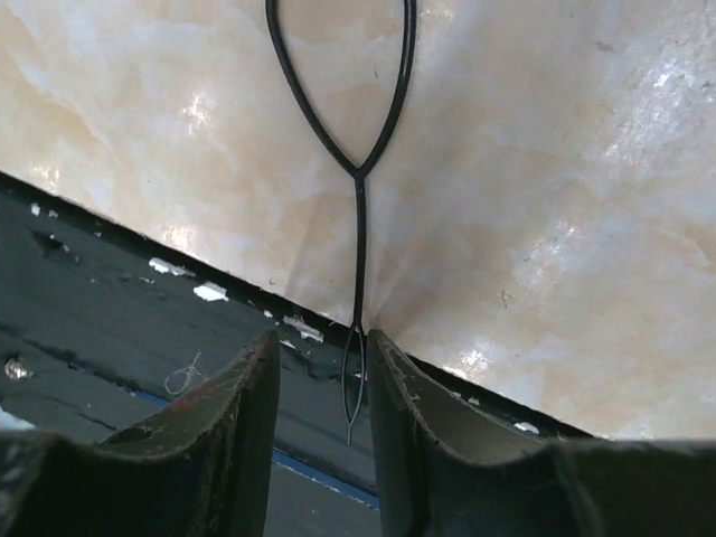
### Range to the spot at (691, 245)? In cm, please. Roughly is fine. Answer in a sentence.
The camera sees the spot at (691, 245) at a depth of 12 centimeters.

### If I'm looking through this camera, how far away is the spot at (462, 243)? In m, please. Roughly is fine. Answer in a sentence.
The spot at (462, 243) has a depth from the camera of 0.13 meters.

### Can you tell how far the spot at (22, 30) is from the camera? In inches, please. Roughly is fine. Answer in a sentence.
The range from the camera to the spot at (22, 30) is 5 inches.

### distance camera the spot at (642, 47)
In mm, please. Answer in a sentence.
From the lens, the spot at (642, 47) is about 98 millimeters away.

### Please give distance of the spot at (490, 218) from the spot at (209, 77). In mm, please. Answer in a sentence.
The real-world distance between the spot at (490, 218) and the spot at (209, 77) is approximately 79 millimeters.

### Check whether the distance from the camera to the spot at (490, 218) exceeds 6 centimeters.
yes

